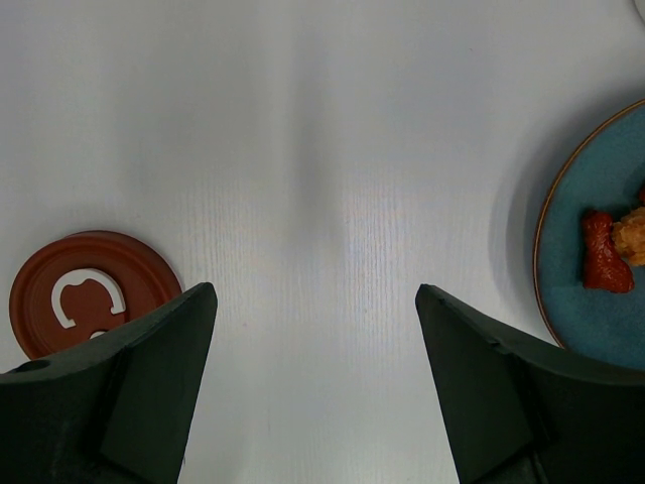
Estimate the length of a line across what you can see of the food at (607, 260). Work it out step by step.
True size: about 5.4 cm
Edge pixels: (606, 214), (609, 291)
Size in the image = sqrt((609 - 606)^2 + (291 - 214)^2) = 77 px
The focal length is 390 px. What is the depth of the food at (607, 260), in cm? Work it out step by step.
Distance from the camera = focal length * true size / size in the image = 390 * 5.4 / 77 = 27.4 cm
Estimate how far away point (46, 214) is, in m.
0.274
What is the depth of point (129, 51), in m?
0.259
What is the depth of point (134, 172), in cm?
27.2
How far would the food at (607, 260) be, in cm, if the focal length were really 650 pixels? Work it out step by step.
Distance from the camera = focal length * true size / size in the image = 650 * 5.4 / 77 = 45.6 cm
